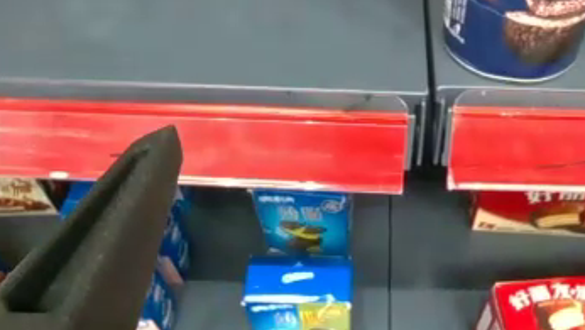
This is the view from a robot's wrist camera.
[request] i need the depth for the spot at (x=342, y=77)
[reply] Approximately 276 millimeters.
[request] i need the depth for the spot at (x=306, y=48)
[reply] Approximately 290 millimeters.
[request] i need the depth for the spot at (x=267, y=26)
[reply] Approximately 303 millimeters.
[request] i need the depth for the spot at (x=349, y=56)
[reply] Approximately 284 millimeters.
[request] i need the depth for the spot at (x=288, y=219)
[reply] Approximately 697 millimeters.
